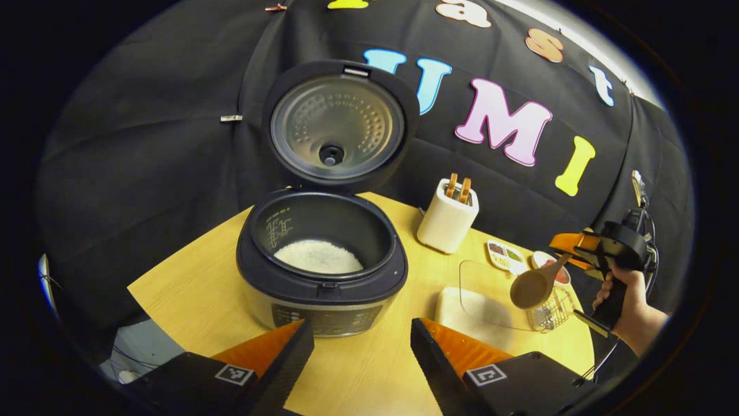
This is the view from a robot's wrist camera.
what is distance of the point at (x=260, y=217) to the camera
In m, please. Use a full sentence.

The estimated depth of the point at (x=260, y=217) from the camera is 0.289 meters.

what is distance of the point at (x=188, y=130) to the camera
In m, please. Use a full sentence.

The estimated depth of the point at (x=188, y=130) from the camera is 0.568 meters.

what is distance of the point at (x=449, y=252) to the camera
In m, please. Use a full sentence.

The estimated depth of the point at (x=449, y=252) from the camera is 0.580 meters.

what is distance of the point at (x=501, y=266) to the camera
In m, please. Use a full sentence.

The estimated depth of the point at (x=501, y=266) from the camera is 0.569 meters.

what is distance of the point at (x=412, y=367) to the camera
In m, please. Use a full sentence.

The estimated depth of the point at (x=412, y=367) from the camera is 0.259 meters.

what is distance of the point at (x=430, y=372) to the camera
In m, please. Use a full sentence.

The estimated depth of the point at (x=430, y=372) from the camera is 0.085 meters.

